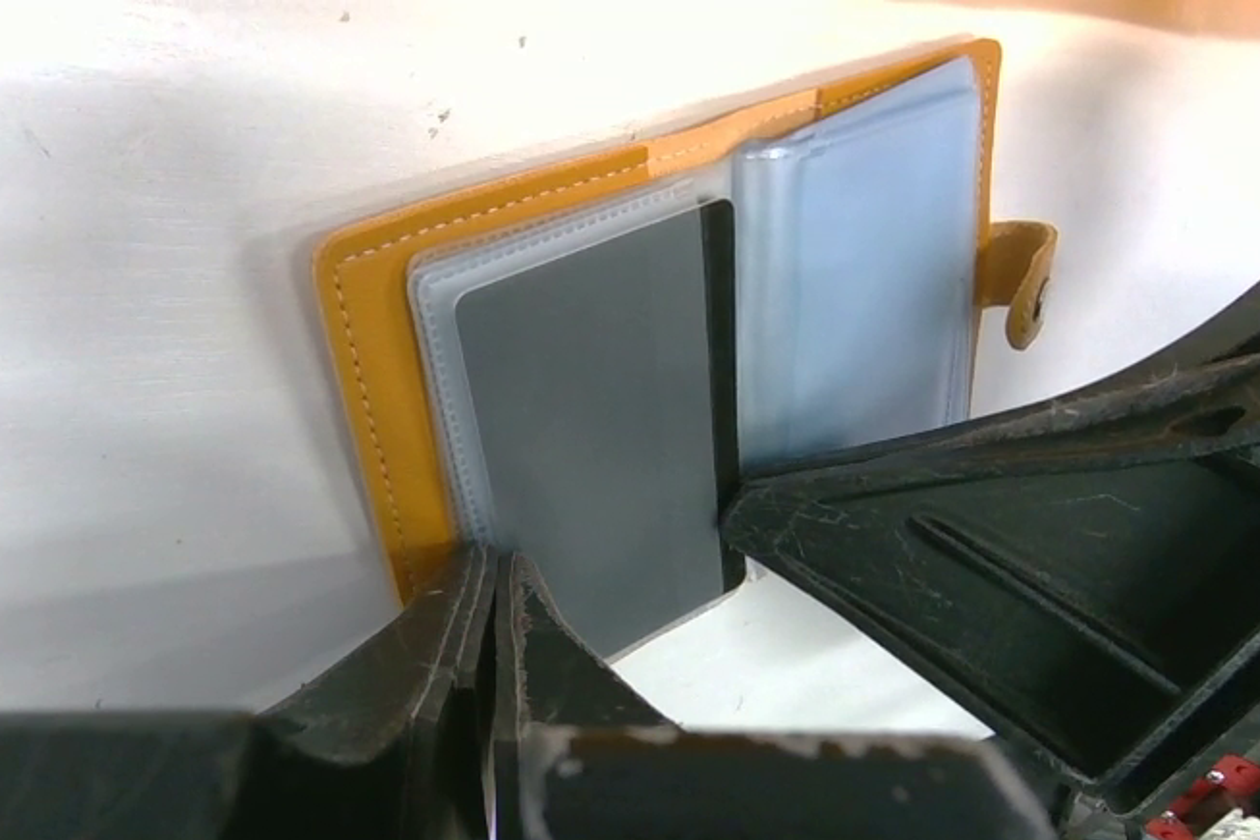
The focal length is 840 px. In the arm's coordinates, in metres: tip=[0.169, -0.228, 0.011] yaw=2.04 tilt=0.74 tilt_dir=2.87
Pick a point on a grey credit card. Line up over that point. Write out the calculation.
Grey credit card: at (595, 333)
Going straight down, the gripper lands at: (482, 553)
Error right in the image ≈ 0.019 m
Error up in the image ≈ 0.040 m
Image right, in the arm's axes = (cos(yaw), sin(yaw)) = (cos(2.04), sin(2.04)) = (-0.452, 0.892)
Image up, in the arm's axes = (-sin(yaw), cos(yaw)) = (-0.892, -0.452)
Move = error right × image right + error up × image up = 0.019 × (-0.452, 0.892) + 0.040 × (-0.892, -0.452) = (-0.044, -0.001) m
Target = tip + move = (0.169, -0.228) + (-0.044, -0.001) = (0.125, -0.229) m
Length of the move = √((-0.044)² + (-0.001)²) = 0.044 m
Already lined up (within 0.02 m)? 0.044 ≥ 0.02, so no
